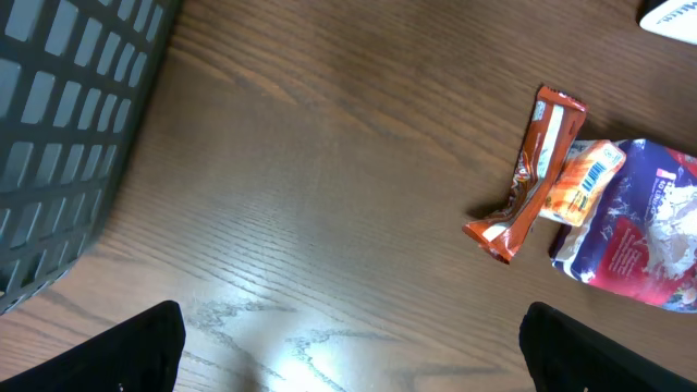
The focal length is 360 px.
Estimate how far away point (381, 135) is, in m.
0.335
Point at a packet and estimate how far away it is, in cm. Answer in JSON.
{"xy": [499, 232], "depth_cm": 31.5}
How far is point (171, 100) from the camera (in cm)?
31.9
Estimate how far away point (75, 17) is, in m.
0.187
